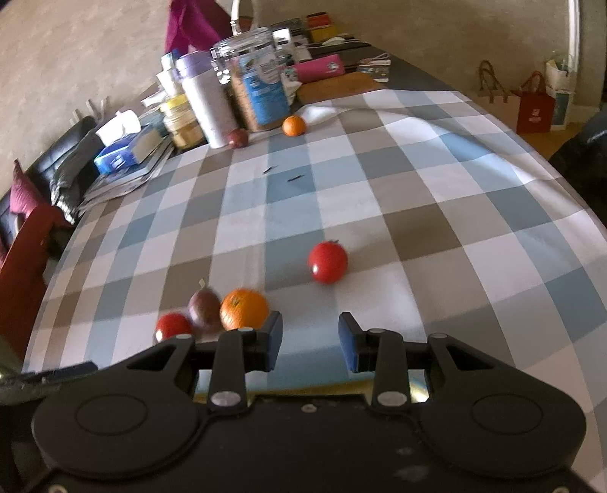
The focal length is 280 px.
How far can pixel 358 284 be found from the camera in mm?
241

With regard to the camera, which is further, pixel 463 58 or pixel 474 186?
pixel 463 58

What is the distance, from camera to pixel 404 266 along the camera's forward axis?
242 millimetres

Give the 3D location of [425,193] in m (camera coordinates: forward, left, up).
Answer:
(0.293, -0.127, 0.061)

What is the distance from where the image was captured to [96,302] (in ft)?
1.003

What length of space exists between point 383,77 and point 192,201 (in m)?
0.519

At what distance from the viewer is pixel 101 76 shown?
1.126 m

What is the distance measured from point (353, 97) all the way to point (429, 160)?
23.5cm

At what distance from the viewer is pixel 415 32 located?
116.4 cm

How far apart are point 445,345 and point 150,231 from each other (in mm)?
411

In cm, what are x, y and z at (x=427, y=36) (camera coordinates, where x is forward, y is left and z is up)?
(117.4, -66.9, 121.0)

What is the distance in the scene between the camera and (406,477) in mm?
34

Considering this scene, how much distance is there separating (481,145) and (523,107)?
1772mm

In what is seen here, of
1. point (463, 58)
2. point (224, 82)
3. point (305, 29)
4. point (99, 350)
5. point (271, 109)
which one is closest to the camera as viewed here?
point (99, 350)

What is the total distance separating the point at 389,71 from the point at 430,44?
42.16 inches

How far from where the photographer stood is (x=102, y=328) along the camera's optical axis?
0.895ft

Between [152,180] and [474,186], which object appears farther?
[152,180]

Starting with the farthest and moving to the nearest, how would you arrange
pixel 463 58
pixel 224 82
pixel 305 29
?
pixel 463 58, pixel 305 29, pixel 224 82

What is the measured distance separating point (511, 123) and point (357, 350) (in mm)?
2111

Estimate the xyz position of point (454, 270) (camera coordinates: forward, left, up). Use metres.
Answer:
(0.225, -0.126, -0.019)

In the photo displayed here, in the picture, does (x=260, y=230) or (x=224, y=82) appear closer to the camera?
(x=260, y=230)

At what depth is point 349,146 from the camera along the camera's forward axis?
38.8cm

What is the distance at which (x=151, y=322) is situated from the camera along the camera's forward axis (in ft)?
0.867
